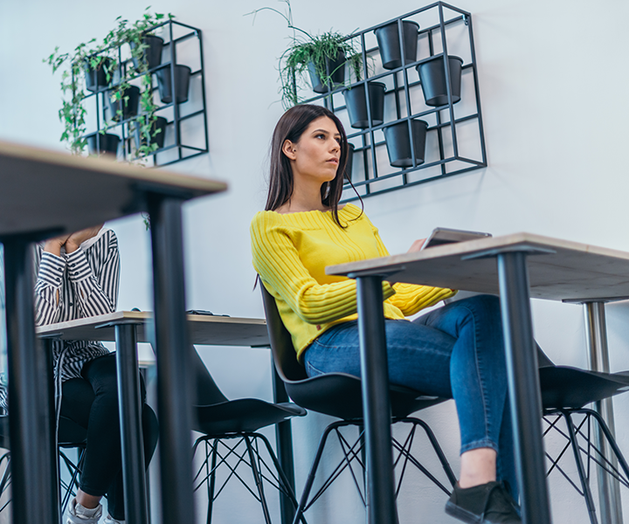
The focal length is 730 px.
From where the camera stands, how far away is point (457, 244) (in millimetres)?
1295

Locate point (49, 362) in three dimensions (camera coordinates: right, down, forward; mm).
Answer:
(-759, 289, 2090)

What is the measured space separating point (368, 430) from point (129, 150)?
8.42ft

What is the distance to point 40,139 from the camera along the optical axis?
4148mm

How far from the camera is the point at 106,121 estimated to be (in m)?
3.65

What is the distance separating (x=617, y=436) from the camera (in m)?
2.26

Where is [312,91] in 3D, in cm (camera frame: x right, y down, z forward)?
(-1, -71, 303)

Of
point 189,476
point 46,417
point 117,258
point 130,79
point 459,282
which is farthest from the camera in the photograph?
point 130,79

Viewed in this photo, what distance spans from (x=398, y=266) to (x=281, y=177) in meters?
0.93

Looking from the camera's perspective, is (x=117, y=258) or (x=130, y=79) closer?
(x=117, y=258)

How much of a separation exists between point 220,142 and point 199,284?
26.0 inches

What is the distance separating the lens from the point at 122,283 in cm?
372

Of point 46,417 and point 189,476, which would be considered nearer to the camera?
point 189,476

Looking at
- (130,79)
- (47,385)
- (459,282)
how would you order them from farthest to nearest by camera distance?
(130,79) → (47,385) → (459,282)

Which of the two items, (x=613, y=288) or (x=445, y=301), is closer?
(x=613, y=288)

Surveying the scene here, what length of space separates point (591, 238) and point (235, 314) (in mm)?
1543

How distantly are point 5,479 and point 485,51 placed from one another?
2241mm

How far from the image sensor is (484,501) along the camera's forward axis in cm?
130

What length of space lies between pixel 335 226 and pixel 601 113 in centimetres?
95

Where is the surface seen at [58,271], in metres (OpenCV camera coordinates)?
(-0.83, 0.03, 2.37)

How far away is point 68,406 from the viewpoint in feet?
7.50

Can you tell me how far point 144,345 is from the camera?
338cm

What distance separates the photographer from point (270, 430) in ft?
10.0
